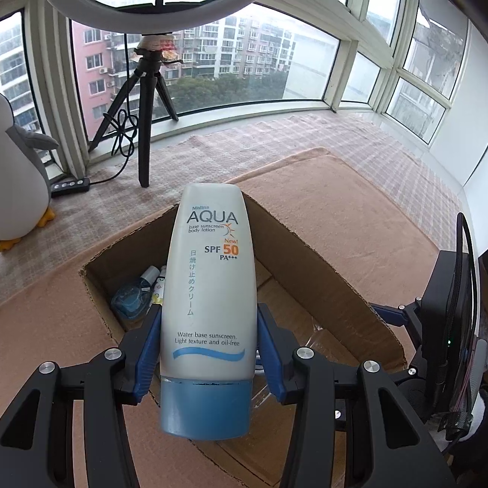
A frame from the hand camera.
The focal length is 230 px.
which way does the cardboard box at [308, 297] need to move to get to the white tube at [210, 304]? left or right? Left.
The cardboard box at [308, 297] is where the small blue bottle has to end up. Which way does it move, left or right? Right.
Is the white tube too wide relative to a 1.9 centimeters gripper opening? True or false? True.
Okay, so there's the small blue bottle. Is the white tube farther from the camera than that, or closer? Closer.
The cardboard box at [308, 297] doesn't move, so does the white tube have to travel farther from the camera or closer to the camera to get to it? Farther.
